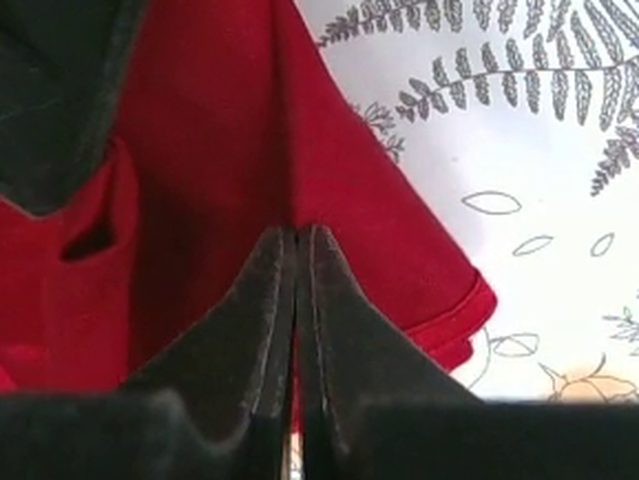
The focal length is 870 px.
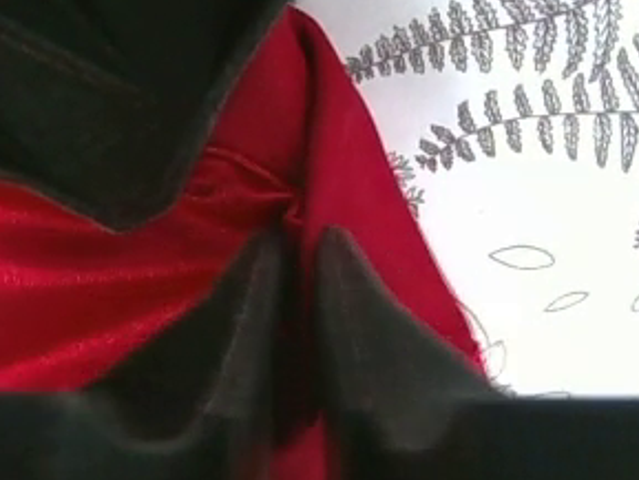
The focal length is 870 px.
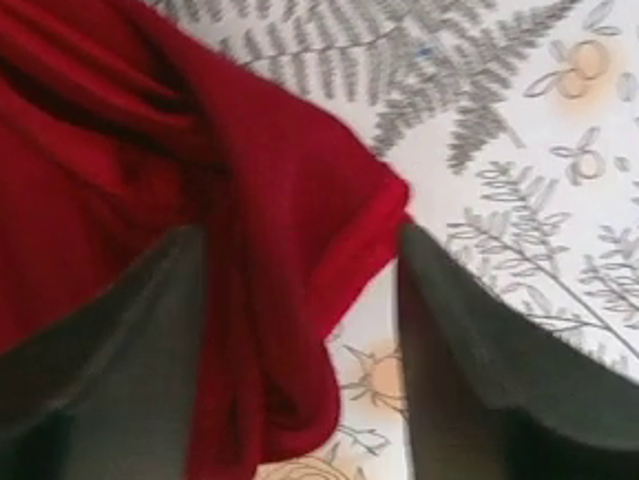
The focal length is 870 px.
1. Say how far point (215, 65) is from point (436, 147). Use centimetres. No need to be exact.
6 centimeters
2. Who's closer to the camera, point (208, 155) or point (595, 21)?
Point (208, 155)
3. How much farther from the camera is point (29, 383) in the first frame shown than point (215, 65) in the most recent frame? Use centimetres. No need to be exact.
3 centimeters
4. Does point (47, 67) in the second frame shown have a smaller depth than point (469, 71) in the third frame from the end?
Yes
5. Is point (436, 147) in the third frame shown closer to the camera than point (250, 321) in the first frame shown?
No
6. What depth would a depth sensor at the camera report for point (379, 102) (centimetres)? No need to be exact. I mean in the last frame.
19 centimeters
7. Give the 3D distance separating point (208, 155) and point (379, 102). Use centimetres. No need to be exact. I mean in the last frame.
4 centimeters
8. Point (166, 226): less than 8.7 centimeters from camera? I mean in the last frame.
No
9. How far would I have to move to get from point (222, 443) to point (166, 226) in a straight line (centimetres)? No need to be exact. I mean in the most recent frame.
4 centimeters
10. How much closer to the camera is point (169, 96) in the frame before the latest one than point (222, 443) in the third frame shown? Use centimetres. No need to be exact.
5 centimeters
